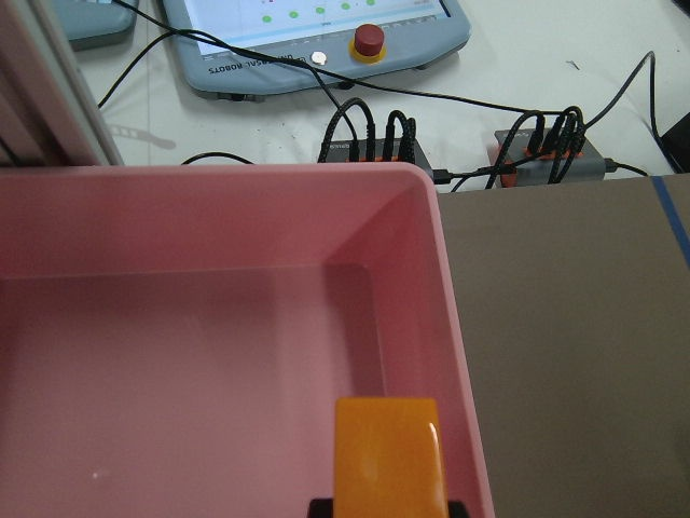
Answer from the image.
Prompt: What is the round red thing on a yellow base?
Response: An emergency stop button

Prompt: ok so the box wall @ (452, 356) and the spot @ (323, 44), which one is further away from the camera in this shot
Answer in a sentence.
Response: Comparing the spot @ (323, 44) and the box wall @ (452, 356), the more distant object is the spot @ (323, 44).

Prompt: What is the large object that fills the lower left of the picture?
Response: It is a pink plastic bin with nothing much in it.

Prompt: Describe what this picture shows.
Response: A gripper holds a glossy orange block over a pink plastic bin, with a robot control panel, black cables and small grey hubs on the white table behind it.

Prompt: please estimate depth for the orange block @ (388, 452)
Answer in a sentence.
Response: The estimated depth of the orange block @ (388, 452) from the camera is 12.1 centimetres.

